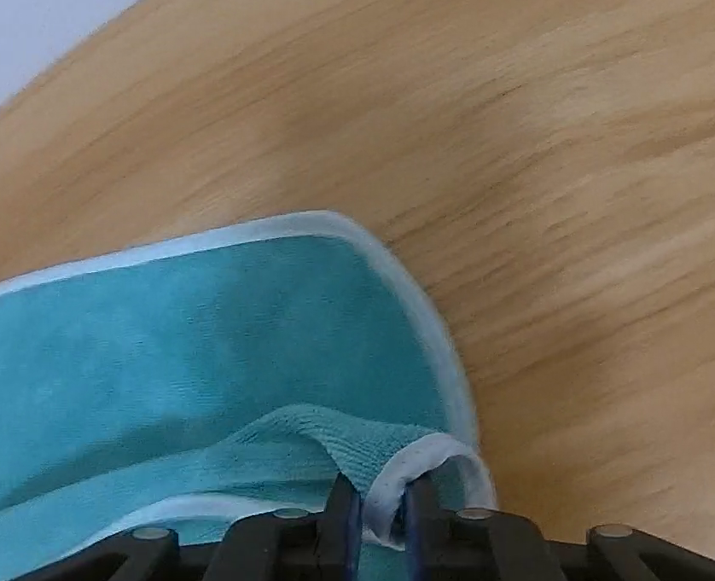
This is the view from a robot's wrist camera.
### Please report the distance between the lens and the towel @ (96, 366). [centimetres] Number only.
22.9

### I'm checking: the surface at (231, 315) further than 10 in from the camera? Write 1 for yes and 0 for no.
0

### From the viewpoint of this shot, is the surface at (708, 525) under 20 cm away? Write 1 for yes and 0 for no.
1

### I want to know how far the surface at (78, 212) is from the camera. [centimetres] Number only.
26.0

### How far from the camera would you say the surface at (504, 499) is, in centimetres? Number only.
17.1

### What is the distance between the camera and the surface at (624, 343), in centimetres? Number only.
17.1

